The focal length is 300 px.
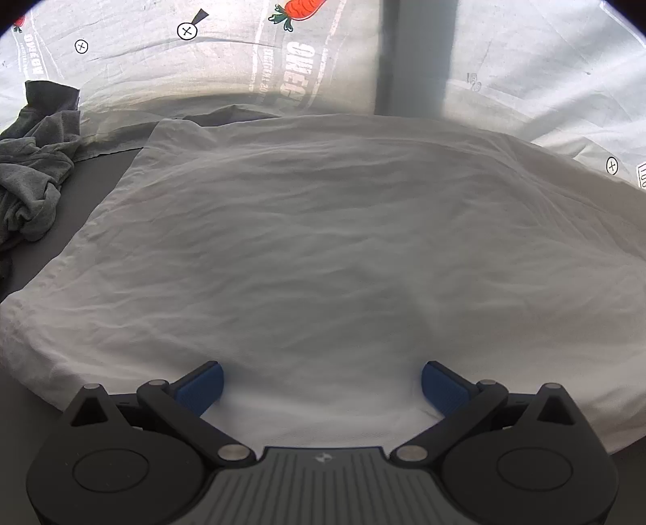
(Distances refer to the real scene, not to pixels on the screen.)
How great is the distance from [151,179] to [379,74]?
0.778ft

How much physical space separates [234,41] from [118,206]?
217 mm

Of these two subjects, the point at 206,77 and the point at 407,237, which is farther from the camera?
the point at 206,77

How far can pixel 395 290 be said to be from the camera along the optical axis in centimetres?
15.4

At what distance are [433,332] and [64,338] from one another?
0.208 meters

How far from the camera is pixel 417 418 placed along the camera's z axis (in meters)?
0.120

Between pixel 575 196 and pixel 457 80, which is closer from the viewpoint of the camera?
pixel 575 196

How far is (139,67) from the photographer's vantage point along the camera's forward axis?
0.841 feet

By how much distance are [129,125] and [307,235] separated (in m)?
0.354

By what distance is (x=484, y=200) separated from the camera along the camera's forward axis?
0.605ft

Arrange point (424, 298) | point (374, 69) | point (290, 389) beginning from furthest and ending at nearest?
point (374, 69) → point (424, 298) → point (290, 389)

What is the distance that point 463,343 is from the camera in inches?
5.56

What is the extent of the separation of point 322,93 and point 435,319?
0.897 feet

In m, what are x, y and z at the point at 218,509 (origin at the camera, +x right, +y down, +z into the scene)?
(-0.019, 0.039, 0.043)

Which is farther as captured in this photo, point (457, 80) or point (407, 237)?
point (457, 80)

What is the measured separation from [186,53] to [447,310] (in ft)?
1.249

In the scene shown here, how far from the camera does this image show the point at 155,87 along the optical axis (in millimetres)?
288

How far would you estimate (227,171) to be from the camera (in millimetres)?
196

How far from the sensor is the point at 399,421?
0.120 meters

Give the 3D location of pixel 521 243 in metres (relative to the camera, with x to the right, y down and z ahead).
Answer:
(0.133, -0.035, 0.171)

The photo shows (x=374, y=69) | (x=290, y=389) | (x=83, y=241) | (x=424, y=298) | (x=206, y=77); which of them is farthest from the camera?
(x=206, y=77)

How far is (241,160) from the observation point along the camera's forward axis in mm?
200

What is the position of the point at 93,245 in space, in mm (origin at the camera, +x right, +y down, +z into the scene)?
(-173, -37, 179)
